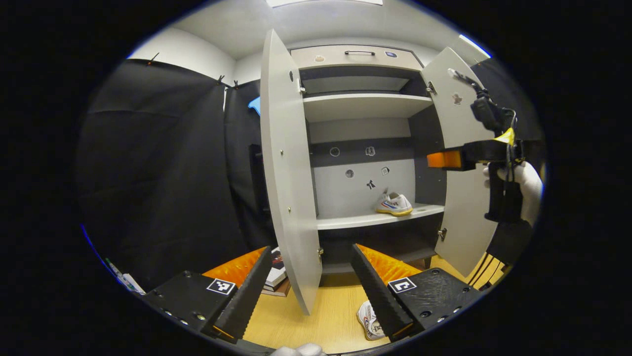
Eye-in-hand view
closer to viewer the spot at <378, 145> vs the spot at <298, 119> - The spot at <298, 119>.
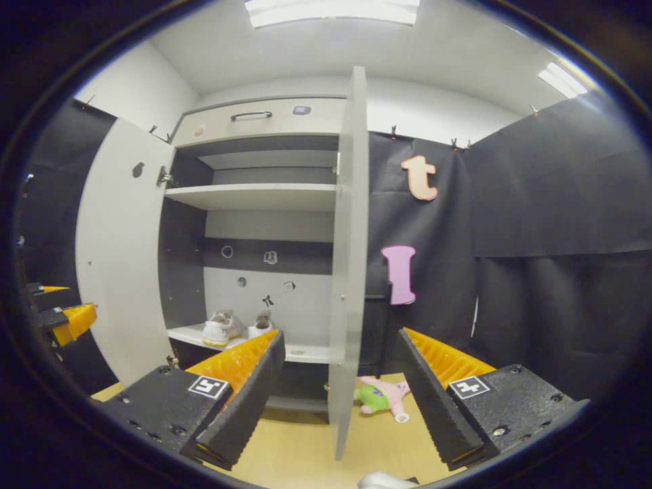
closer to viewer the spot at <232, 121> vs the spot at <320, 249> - The spot at <232, 121>.
